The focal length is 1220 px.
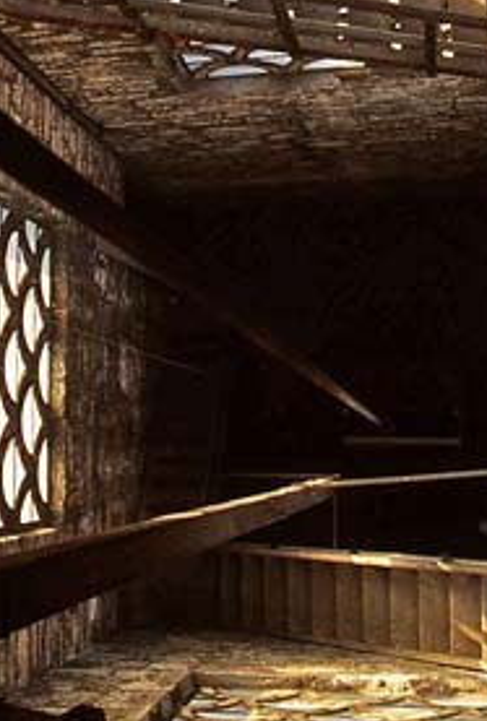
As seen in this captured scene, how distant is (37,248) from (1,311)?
0.84 meters

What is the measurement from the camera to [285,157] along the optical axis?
9778 mm

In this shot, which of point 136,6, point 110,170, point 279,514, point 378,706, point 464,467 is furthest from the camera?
point 464,467

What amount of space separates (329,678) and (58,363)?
107 inches

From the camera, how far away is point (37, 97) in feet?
25.6

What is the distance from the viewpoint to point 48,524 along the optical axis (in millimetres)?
8339

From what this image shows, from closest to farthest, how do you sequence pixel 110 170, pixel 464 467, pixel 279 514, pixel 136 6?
pixel 279 514
pixel 136 6
pixel 110 170
pixel 464 467

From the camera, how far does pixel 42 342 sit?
8437mm

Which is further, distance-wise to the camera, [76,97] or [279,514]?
[76,97]

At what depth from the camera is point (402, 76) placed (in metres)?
7.63

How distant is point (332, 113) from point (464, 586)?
342cm

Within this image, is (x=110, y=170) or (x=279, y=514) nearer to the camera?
(x=279, y=514)

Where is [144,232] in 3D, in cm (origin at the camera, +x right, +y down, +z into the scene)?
(-18, -24, 225)

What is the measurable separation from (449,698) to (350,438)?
362 centimetres

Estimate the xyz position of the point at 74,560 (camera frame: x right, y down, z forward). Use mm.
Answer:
(-251, 293, 1841)

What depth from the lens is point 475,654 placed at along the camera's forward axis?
8.75 metres

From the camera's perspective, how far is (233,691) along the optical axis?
25.9 feet

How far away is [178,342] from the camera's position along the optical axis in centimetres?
1165

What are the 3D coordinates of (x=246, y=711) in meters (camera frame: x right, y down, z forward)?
(0.00, 1.98, 7.27)

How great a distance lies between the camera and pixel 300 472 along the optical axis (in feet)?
38.5

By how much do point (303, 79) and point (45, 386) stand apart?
2740 millimetres

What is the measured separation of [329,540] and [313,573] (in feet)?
6.46

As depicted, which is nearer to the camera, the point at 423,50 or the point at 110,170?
the point at 423,50
